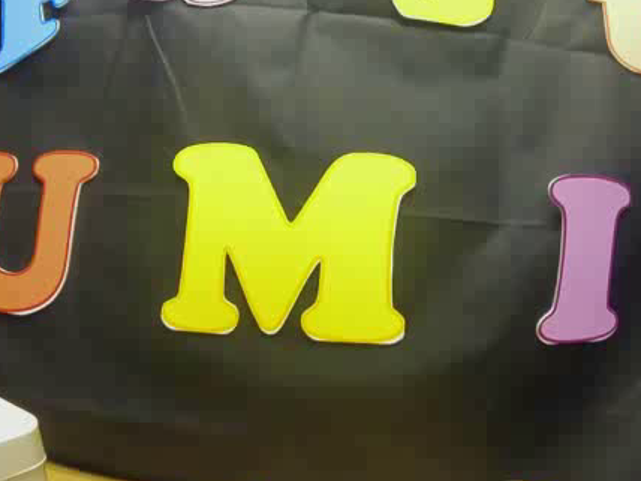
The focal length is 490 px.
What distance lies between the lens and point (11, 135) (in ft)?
1.880

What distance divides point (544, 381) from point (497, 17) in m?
0.566

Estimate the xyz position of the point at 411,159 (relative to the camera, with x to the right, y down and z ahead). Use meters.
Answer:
(0.108, -0.113, 0.568)

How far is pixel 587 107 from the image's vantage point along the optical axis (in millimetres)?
547

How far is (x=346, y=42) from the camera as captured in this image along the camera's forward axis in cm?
56.5

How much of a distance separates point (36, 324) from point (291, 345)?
1.214 ft

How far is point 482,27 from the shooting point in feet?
1.812

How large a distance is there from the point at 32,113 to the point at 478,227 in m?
0.637

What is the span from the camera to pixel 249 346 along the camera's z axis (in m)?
0.570

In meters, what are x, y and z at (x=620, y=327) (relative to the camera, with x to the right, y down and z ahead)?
(0.413, 0.132, 0.560)

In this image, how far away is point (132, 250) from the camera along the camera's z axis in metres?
0.576

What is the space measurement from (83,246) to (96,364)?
17.8 centimetres

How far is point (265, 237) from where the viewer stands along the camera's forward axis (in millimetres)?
571

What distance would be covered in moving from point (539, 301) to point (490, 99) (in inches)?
11.94

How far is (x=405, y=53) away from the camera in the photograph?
22.15 inches

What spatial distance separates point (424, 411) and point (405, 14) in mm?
585

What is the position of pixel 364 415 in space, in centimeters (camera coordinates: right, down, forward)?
(5.1, 25.0, 56.6)

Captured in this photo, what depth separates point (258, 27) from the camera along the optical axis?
22.07 inches
